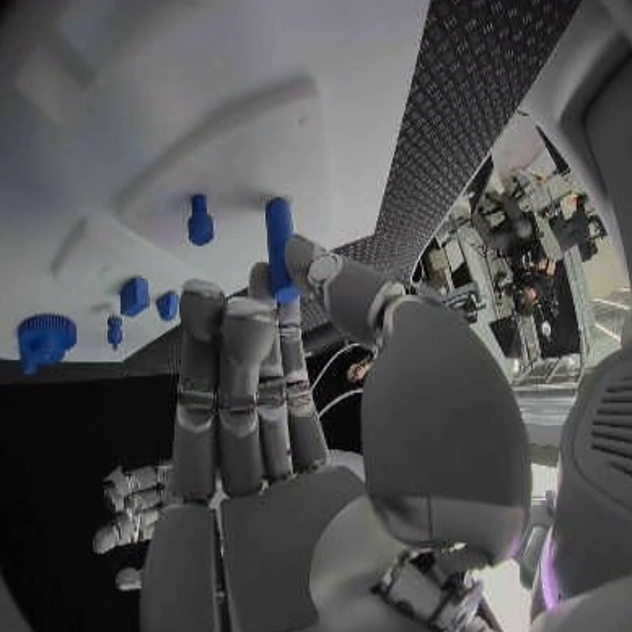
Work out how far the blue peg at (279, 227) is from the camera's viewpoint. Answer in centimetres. 12.3 centimetres.
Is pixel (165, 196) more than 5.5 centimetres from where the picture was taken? Yes.
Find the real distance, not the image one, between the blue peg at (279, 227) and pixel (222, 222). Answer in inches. 1.6 inches.
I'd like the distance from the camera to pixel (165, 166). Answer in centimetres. 8.0 centimetres.
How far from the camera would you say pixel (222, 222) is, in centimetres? 12.9 centimetres.
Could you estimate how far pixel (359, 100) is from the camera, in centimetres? 8.9 centimetres.
